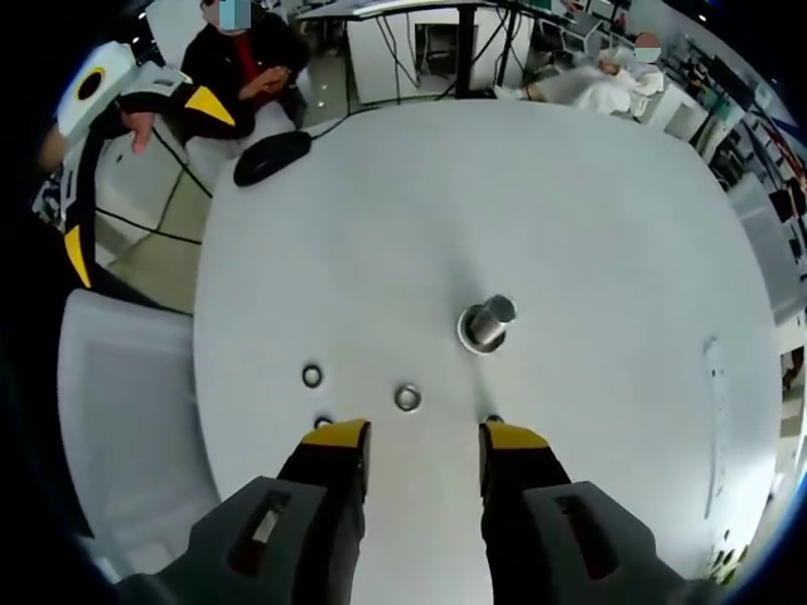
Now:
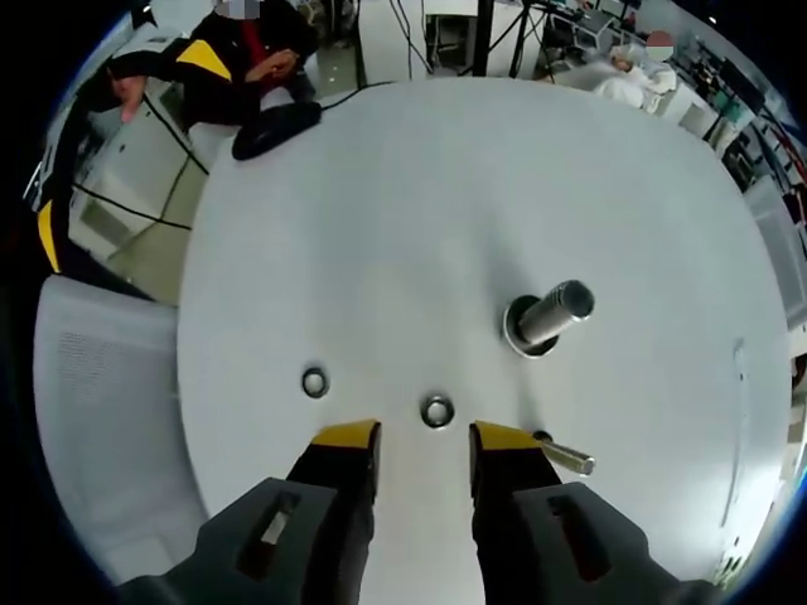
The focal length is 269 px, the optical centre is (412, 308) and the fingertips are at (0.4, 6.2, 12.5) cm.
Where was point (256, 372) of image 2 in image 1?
[264, 370]
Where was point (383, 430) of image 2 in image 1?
[372, 429]
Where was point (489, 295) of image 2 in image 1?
[450, 304]
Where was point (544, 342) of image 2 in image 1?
[492, 341]
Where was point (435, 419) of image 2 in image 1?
[405, 403]
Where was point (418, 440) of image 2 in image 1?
[394, 421]
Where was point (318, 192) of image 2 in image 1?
[310, 218]
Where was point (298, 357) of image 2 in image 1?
[296, 357]
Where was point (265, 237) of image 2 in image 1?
[267, 257]
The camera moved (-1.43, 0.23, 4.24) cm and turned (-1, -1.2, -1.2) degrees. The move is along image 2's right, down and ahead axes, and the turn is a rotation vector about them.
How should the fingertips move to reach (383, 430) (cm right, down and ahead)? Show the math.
Match in image 1: (372, 429)
Lens distortion: small
With the camera's turn undone = (372, 429) rotated by (1, 1.2, 1.2) degrees = (376, 422)
Parallax in y = 422 - 430 = -8 px, too small to triangulate
Estimated depth ≈ 14.2 cm
Right of the camera ≈ -1.6 cm
Down from the camera ≈ 7.0 cm
From the fingertips = (right, down, depth) - fingertips = (-1.6, 7.0, 14.2) - (0.4, 6.2, 12.5) = (-2.0, 0.8, 1.7) cm
Would the fingertips close on that exact spot? no
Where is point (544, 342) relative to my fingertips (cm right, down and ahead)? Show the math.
Match in image 1: (492, 341)
Lens distortion: too large to triangulate
Estimated depth ≈ 13.4 cm
Right of the camera ≈ 7.2 cm
Down from the camera ≈ 1.9 cm
From the fingertips = (right, down, depth) - fingertips = (7.2, 1.9, 13.4) - (0.4, 6.2, 12.5) = (6.8, -4.3, 0.9) cm
Would the fingertips close on that exact spot? no
